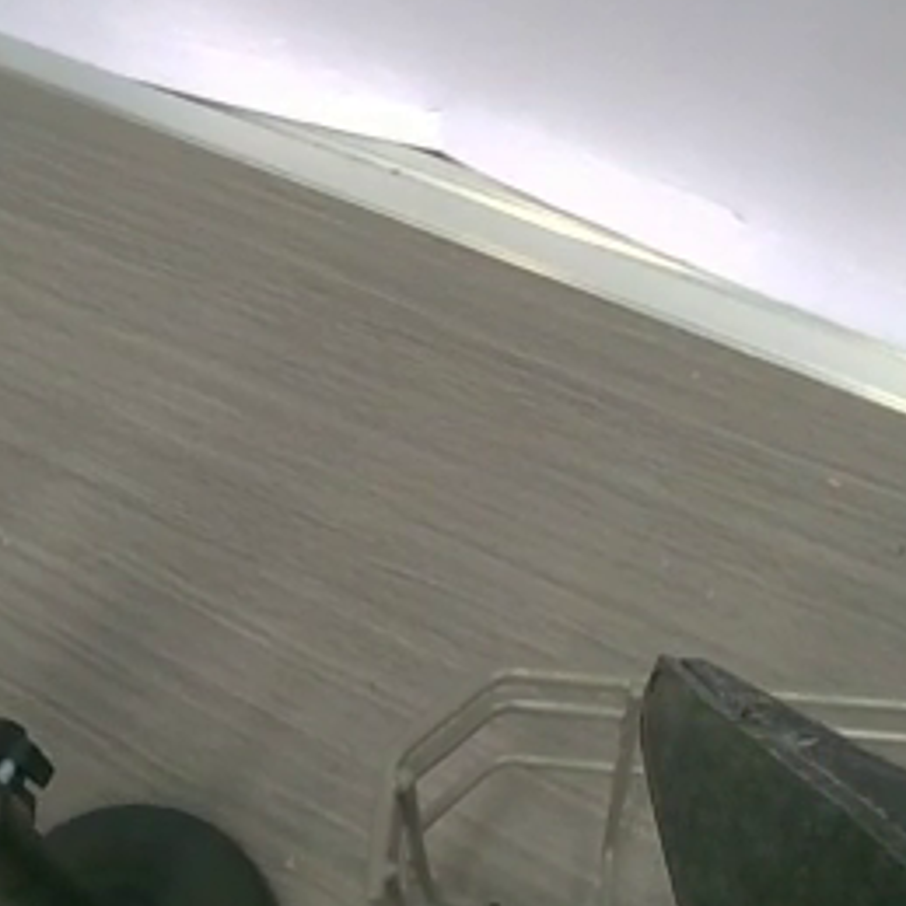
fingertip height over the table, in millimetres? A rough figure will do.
~354 mm
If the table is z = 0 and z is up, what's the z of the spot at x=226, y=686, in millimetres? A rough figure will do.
~0 mm
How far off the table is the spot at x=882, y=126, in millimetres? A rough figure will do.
~85 mm
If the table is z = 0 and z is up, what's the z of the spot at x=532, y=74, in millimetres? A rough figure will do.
~55 mm
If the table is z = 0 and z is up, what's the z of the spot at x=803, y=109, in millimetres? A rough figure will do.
~82 mm
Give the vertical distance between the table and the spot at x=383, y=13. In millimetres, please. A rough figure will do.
~65 mm
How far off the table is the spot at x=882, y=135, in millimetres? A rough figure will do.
~81 mm
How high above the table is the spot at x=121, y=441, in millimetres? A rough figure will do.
~0 mm
